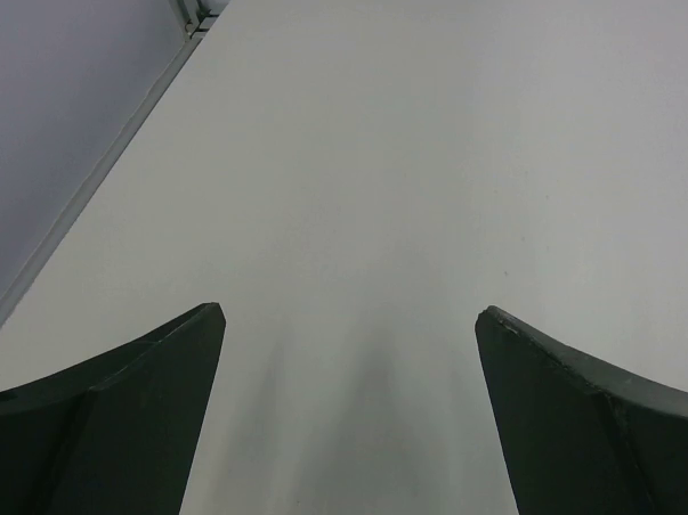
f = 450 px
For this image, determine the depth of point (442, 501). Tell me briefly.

Measured from the camera, point (442, 501) is 19.1 cm away.

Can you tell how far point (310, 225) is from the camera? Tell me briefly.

Looking through the camera, point (310, 225) is about 29.0 cm away.

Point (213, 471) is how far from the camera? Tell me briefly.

From the lens, point (213, 471) is about 20.9 cm away.

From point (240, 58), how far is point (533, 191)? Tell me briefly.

The estimated distance from point (533, 191) to point (240, 58) is 29.6 cm.

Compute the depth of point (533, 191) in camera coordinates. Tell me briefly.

Seen from the camera, point (533, 191) lies at a depth of 28.4 cm.

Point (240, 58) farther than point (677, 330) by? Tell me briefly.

Measured from the camera, point (240, 58) sits behind point (677, 330) by 19.8 cm.

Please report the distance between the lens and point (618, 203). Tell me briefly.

The camera sees point (618, 203) at a depth of 27.1 cm.

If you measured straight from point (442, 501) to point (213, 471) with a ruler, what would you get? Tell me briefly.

Straight-line distance, point (442, 501) to point (213, 471): 10.6 cm.

